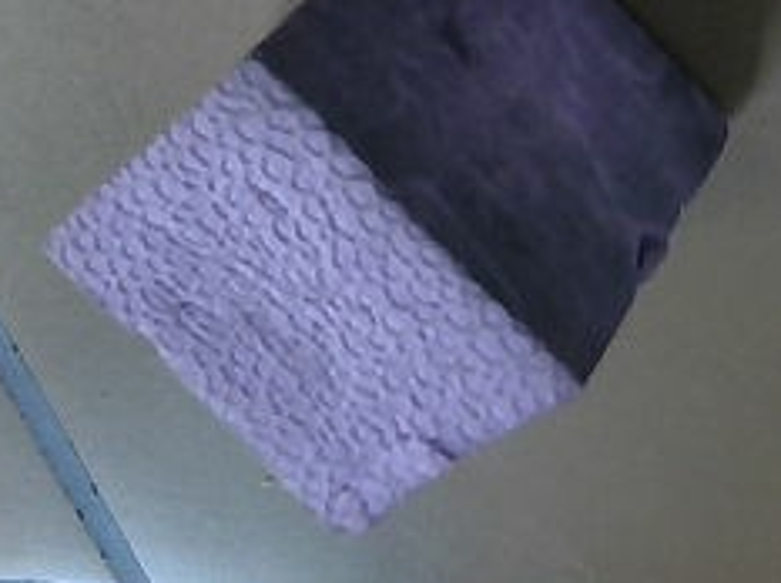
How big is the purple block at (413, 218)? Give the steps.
Real size: about 7.9 cm
Edges: (213, 405), (628, 19)
Apparent size = sqrt((628 - 213)^2 + (405 - 19)^2) = 567 px
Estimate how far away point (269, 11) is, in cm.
25.4
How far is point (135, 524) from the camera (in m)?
0.345
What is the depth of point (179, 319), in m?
0.189
